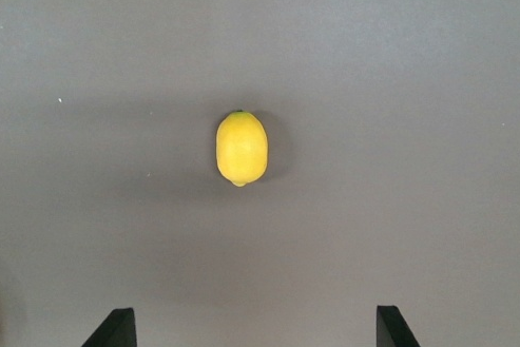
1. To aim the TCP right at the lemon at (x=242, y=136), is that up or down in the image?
Go up to aim at the lemon at (x=242, y=136).
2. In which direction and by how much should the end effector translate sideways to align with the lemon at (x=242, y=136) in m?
Around 0.034 m to the left.
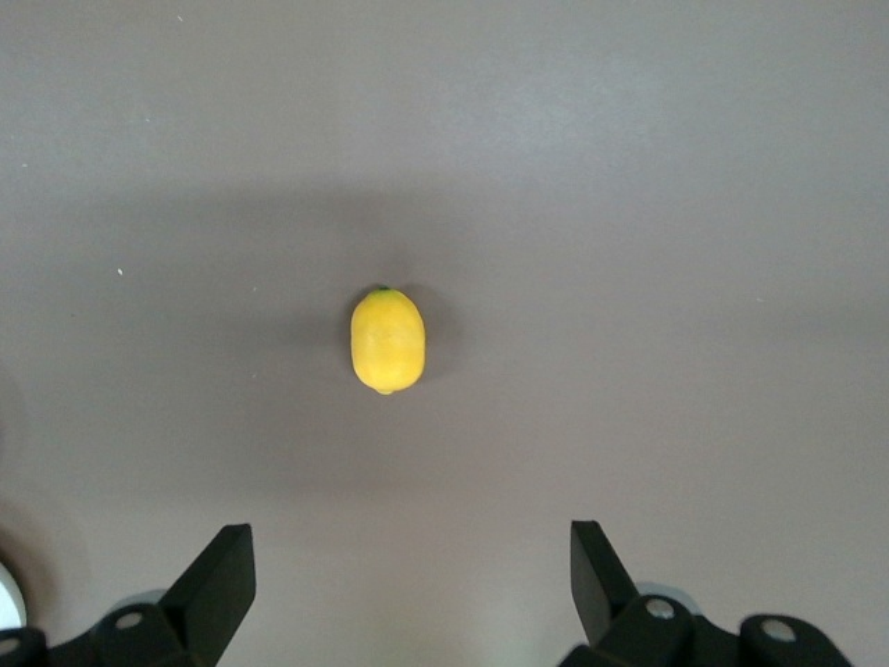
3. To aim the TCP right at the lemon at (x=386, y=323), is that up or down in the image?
Go up to aim at the lemon at (x=386, y=323).
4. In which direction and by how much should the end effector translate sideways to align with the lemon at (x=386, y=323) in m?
Around 0.036 m to the left.
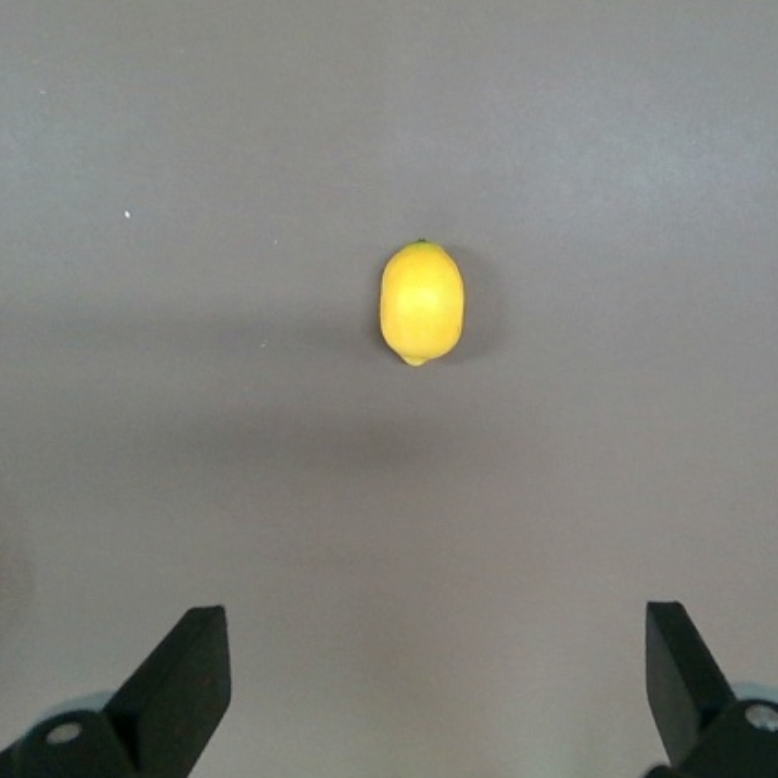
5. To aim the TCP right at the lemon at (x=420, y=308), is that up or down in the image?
Go up to aim at the lemon at (x=420, y=308).
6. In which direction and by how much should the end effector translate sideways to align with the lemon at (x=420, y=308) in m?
Around 0.032 m to the left.
